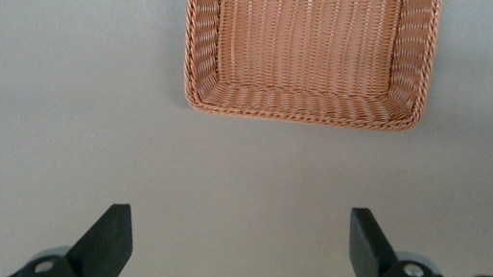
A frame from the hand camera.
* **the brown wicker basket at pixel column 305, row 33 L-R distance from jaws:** Right 3 inches
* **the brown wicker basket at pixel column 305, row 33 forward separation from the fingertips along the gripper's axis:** 16 inches
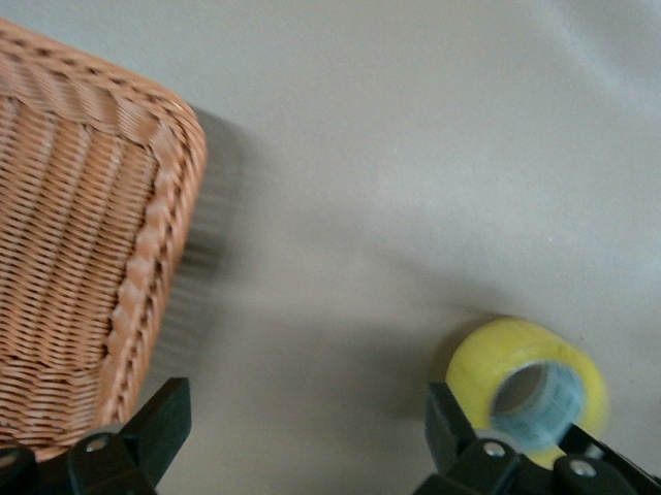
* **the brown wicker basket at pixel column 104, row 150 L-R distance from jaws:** Left 6 inches
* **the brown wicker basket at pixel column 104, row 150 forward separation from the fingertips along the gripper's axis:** 4 inches
